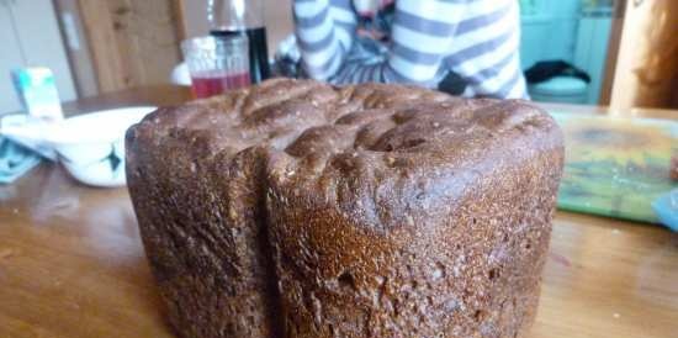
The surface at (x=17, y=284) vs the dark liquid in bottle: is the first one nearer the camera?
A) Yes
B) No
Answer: A) Yes
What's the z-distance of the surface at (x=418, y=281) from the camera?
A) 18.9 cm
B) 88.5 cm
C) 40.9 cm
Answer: C) 40.9 cm
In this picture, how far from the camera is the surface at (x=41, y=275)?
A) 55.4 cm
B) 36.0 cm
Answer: A) 55.4 cm
